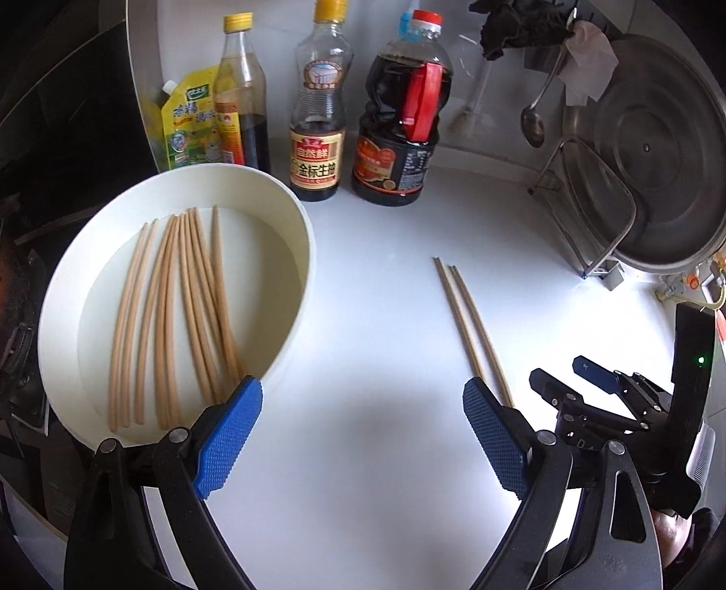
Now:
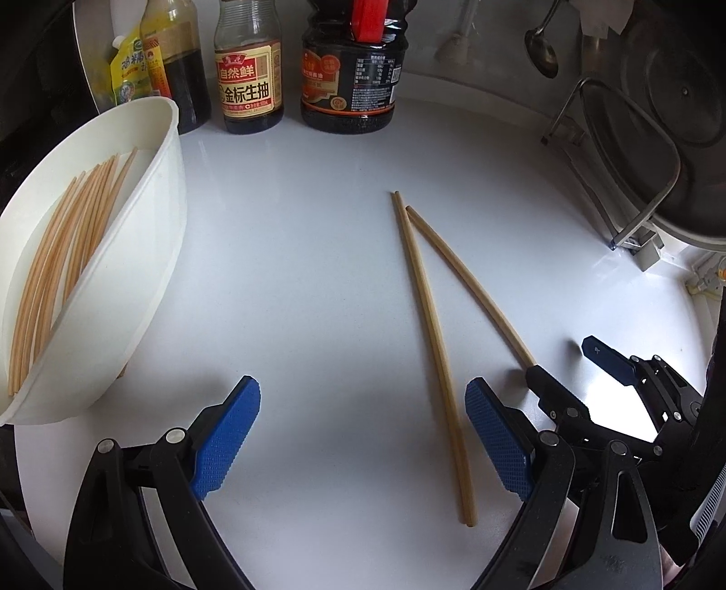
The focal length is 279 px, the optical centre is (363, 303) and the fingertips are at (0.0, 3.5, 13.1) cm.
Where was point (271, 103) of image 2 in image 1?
[335, 179]
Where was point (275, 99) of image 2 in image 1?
[337, 175]
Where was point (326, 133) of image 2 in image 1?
[373, 204]
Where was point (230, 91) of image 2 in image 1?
[305, 167]
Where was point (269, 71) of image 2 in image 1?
[337, 154]
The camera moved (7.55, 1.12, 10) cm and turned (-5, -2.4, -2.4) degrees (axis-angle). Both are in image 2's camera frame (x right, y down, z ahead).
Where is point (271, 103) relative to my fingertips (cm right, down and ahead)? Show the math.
Match in image 1: (335, 179)
Lens distortion: too large to triangulate
Depth by eye ≈ 21.3 cm
Right of the camera ≈ -9.1 cm
Down from the camera ≈ -19.7 cm
From the fingertips = (right, down, depth) - fingertips = (-9.1, -19.7, 21.3) - (0.0, 3.5, 13.1) = (-9.1, -23.2, 8.2) cm
Is that point where the fingertips would close? no
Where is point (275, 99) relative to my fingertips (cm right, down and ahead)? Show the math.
Match in image 1: (337, 175)
Lens distortion: too large to triangulate
Depth by eye ≈ 21.2 cm
Right of the camera ≈ -8.7 cm
Down from the camera ≈ -20.2 cm
From the fingertips = (right, down, depth) - fingertips = (-8.7, -20.2, 21.2) - (0.0, 3.5, 13.1) = (-8.7, -23.7, 8.1) cm
Is that point where the fingertips would close? no
